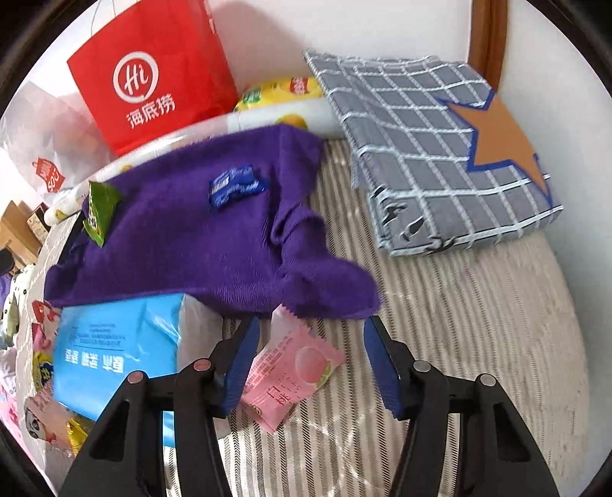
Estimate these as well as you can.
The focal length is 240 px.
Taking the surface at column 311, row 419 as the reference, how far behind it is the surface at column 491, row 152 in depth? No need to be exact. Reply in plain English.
About 6 centimeters.
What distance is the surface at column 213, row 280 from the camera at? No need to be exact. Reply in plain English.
About 17 centimeters from the camera.
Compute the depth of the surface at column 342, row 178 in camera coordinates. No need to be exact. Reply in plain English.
Roughly 23 centimeters from the viewpoint.
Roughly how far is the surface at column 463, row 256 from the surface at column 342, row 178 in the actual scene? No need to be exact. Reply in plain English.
It comes to 14 centimeters.
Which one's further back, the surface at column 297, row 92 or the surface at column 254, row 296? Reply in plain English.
The more distant is the surface at column 297, row 92.
